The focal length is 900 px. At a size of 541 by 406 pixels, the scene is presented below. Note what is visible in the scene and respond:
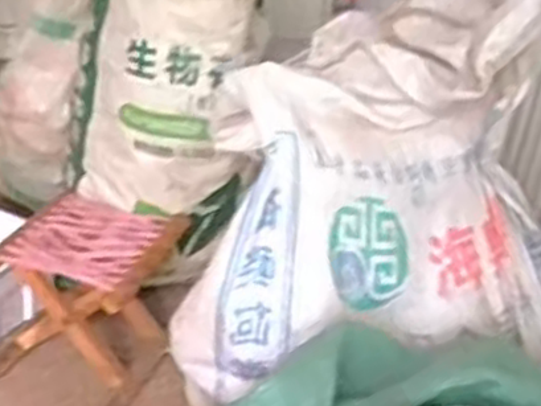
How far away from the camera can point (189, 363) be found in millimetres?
897

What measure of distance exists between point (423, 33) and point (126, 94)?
704mm

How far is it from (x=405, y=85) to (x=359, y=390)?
10.84 inches

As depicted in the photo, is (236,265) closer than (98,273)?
Yes

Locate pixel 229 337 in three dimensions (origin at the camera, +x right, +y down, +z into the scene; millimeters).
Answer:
(-38, 124, 828)

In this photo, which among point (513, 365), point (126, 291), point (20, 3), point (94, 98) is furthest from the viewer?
point (20, 3)

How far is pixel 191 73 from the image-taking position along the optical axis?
1441 millimetres

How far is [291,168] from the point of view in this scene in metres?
0.782

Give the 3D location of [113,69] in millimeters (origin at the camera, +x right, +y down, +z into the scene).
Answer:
(-257, -219, 1456)

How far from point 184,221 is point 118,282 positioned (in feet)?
0.842

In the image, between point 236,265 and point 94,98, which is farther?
point 94,98

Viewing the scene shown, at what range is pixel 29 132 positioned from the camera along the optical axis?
5.906ft

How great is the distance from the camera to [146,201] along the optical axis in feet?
5.062

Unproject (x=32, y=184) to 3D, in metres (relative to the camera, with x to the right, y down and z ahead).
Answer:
(-0.493, -0.038, 1.833)

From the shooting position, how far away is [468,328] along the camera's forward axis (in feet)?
2.923

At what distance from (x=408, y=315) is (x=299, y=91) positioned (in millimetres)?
249

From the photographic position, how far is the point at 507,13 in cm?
74.6

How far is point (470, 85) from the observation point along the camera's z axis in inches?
30.06

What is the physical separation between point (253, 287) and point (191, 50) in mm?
698

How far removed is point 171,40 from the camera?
4.627ft

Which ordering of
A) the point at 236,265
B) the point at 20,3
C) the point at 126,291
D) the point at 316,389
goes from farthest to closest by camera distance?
1. the point at 20,3
2. the point at 126,291
3. the point at 236,265
4. the point at 316,389

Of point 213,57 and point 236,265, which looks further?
point 213,57

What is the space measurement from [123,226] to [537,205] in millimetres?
736
